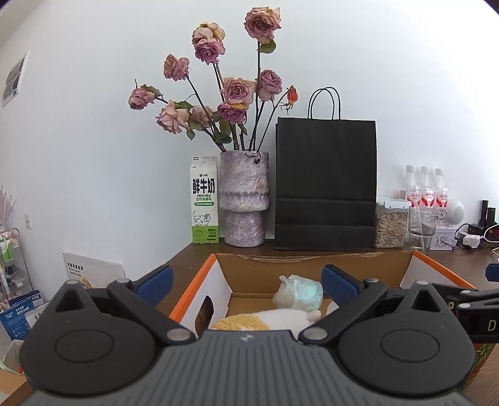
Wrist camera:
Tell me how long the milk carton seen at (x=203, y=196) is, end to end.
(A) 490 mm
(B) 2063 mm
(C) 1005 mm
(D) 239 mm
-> D
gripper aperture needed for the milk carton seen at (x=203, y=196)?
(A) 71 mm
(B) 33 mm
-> A
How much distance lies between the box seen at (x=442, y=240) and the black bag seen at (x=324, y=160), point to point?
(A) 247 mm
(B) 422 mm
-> B
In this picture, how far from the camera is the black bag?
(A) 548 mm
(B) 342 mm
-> A
